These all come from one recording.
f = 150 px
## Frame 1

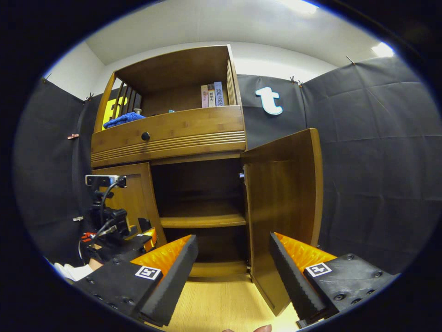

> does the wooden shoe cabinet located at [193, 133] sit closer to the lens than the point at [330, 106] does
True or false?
True
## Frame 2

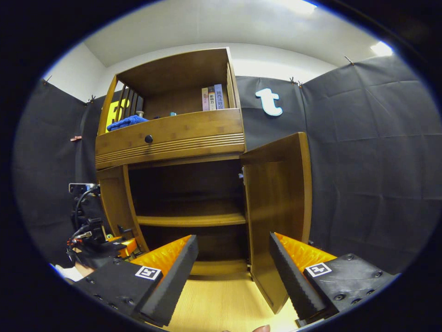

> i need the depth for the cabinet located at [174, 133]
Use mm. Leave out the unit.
415
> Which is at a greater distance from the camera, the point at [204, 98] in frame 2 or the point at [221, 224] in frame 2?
point at [204, 98] in frame 2
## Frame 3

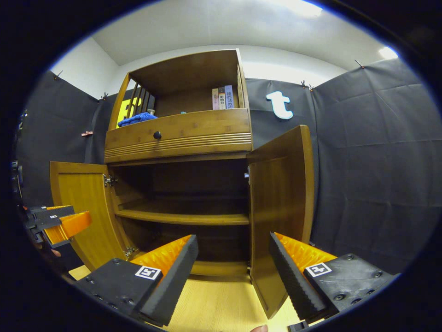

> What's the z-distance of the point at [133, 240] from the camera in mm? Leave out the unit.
529
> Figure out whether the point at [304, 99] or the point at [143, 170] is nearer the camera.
point at [143, 170]
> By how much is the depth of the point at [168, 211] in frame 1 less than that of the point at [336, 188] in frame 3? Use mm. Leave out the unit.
217
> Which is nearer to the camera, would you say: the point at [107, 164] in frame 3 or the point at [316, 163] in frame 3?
point at [107, 164] in frame 3
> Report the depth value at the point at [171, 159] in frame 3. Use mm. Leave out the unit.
439
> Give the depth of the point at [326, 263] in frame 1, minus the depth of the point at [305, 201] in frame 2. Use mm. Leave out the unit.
-80
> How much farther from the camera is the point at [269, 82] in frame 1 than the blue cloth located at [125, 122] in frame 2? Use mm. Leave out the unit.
543
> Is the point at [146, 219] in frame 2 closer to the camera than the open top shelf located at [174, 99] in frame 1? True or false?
True
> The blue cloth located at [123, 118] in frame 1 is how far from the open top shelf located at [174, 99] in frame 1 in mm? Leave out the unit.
437
